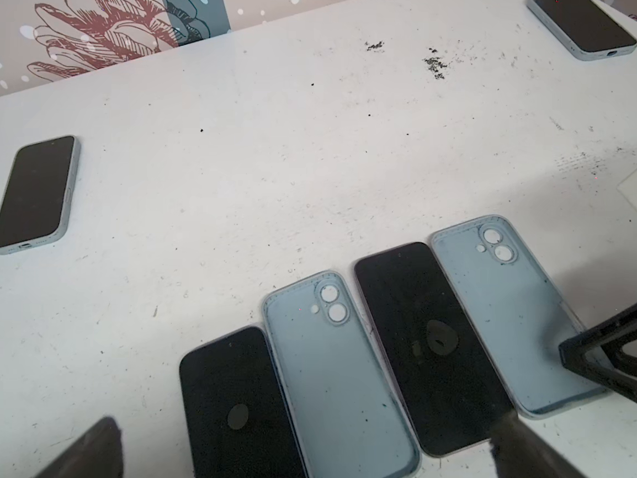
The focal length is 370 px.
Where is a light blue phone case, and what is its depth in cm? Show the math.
Location: (355, 437)
Opposite edges: (289, 406), (381, 370)
Apparent size = √((381 − 289)² + (406 − 370)²) = 99 px
Actual size ≈ 7.3 cm
Distance = focal length × actual size / apparent size = 370 × 7.3 / 99 = 27.3 cm
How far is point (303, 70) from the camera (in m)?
0.52
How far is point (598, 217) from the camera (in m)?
0.34
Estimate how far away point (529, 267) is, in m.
0.32
